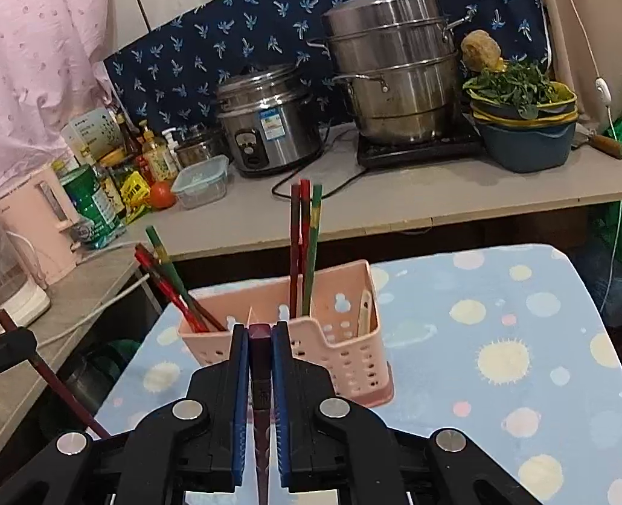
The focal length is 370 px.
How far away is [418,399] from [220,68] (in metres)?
1.10

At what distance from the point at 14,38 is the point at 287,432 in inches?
49.99

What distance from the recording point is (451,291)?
1.608ft

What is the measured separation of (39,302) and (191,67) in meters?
0.88

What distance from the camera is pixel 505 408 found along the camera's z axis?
31.9 centimetres

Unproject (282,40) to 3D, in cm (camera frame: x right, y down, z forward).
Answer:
(-6.9, -63.6, 99.1)

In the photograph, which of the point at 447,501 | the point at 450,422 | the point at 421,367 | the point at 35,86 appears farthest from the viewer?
the point at 35,86

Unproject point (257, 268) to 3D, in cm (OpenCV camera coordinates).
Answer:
(-11.3, 3.4, 79.1)

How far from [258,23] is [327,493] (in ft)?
3.75

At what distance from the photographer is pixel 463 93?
0.70 metres

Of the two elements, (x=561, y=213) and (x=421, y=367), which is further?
(x=561, y=213)

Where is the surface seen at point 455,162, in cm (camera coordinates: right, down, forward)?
(31.5, -19.0, 75.0)

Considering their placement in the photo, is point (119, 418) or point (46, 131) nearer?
point (119, 418)

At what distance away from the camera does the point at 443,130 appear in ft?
2.47

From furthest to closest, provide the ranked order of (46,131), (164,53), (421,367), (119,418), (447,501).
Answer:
(164,53), (46,131), (119,418), (421,367), (447,501)

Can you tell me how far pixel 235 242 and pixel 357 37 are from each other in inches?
18.85

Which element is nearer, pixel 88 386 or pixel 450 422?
pixel 450 422

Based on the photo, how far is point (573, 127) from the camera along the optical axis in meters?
0.56

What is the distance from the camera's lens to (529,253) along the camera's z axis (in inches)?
19.72

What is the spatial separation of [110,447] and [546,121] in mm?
725

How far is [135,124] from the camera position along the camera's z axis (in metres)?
1.22

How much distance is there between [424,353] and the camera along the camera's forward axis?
416mm

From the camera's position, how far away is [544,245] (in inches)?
19.90
